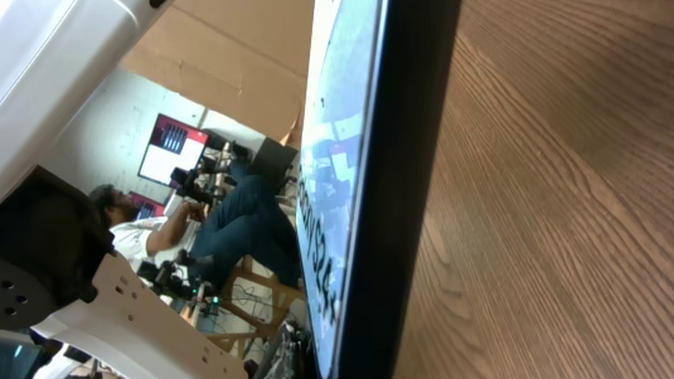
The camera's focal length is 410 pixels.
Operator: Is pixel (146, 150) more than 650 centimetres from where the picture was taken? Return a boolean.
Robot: False
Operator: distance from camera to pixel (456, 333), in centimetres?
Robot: Its depth is about 38.2 centimetres.
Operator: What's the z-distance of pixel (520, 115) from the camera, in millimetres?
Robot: Its depth is about 420 millimetres.
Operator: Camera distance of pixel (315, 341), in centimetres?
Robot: It's 7.4 centimetres away.
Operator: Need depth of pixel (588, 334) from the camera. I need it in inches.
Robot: Roughly 10.9 inches from the viewpoint.
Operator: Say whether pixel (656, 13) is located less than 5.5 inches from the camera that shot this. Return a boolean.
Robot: False
